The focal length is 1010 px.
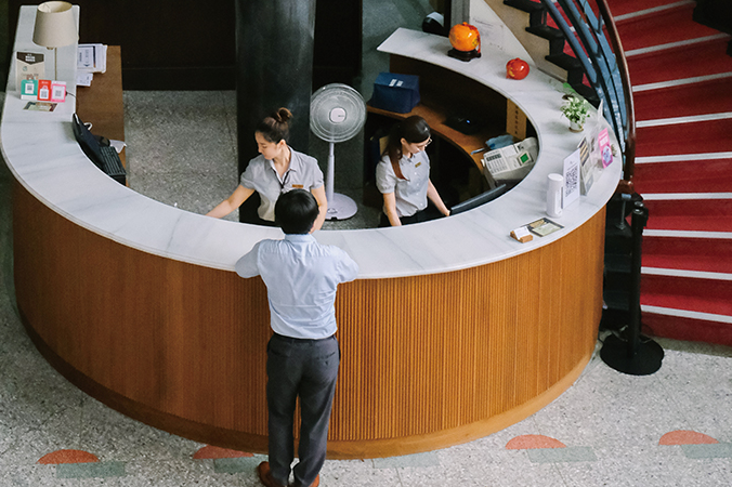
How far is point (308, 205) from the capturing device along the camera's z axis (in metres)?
4.07

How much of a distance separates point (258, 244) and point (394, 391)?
1100mm

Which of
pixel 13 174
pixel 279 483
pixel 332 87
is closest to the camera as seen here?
pixel 279 483

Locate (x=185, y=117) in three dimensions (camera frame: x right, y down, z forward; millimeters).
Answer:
(-1626, -1138, 9064)

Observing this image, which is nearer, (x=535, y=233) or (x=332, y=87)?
(x=535, y=233)

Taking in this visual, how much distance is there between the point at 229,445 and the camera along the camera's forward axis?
4.96m

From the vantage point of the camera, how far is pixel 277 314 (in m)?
4.20

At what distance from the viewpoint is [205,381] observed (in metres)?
4.86

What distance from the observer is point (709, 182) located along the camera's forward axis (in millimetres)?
6615

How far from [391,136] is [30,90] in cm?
246

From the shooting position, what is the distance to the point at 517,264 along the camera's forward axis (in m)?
4.83

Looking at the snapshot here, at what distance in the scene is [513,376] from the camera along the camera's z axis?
509 cm

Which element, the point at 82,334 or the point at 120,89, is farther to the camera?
the point at 120,89

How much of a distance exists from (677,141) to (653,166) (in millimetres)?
314

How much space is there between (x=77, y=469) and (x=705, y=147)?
4.53 meters

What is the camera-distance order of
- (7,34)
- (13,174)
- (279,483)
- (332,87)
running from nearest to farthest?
(279,483)
(13,174)
(332,87)
(7,34)

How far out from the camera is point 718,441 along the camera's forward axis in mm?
5158

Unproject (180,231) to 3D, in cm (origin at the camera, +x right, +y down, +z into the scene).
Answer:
(-89, -6, 483)

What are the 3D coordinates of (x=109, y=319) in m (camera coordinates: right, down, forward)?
(-1.27, 0.38, 4.98)

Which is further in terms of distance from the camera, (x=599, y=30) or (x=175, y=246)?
(x=599, y=30)

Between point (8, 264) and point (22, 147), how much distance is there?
3.73ft

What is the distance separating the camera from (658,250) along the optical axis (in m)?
6.38

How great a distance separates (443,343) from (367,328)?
0.38 m
